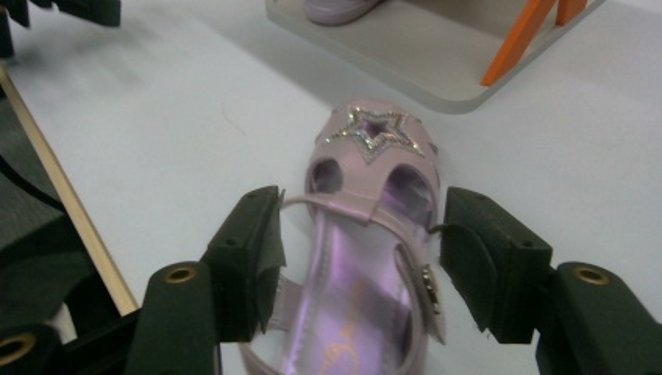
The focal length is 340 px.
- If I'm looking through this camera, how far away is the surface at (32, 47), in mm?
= 337
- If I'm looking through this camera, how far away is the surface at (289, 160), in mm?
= 229
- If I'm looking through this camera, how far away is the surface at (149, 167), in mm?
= 233
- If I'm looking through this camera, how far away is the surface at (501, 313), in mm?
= 73
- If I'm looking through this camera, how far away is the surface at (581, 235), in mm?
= 183
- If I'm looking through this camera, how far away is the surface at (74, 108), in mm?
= 276
